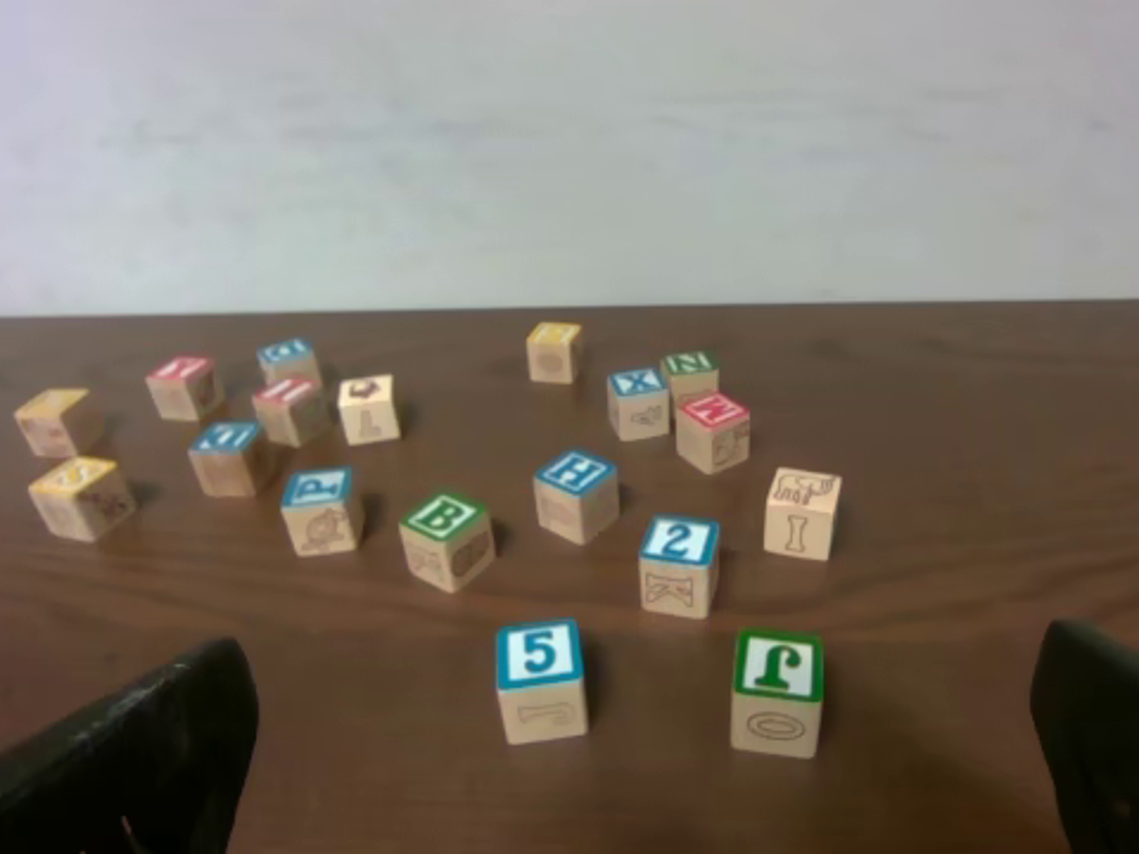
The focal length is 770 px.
Which direction, right or left, would a robot push the blue-lettered block seen at (x=321, y=501) to get it to the cube seen at (x=679, y=546)?
=> Right.
Is the cube seen at (x=679, y=546) skinnier than 1.8 centimeters?
=> No.
In the robot's view, is the blue-lettered block seen at (x=321, y=501) narrower than 6 centimeters?
=> Yes.
